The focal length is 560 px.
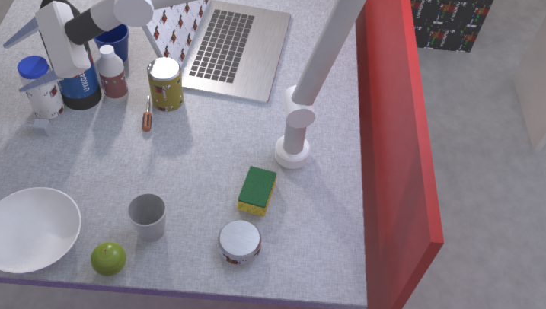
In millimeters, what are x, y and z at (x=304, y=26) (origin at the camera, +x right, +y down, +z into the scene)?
(88, -353, 1528)

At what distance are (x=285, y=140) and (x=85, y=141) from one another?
448 millimetres

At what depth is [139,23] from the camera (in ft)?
2.84

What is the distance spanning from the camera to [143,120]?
4.153ft

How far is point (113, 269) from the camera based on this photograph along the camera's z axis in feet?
3.35

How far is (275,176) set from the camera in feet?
3.83

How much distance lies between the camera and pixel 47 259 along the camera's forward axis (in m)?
1.06

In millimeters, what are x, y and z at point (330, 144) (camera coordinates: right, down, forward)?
(132, -22, 1280)

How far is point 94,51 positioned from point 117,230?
1.743ft

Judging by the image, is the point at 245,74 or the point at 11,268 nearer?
the point at 11,268

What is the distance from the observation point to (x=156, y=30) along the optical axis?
4.141 feet

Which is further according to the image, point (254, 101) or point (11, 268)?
point (254, 101)

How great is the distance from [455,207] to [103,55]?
5.415 feet

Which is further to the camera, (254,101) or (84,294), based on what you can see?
(84,294)

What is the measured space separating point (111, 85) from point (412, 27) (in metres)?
0.67

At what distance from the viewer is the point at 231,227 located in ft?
3.59

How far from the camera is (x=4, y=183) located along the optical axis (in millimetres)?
1166
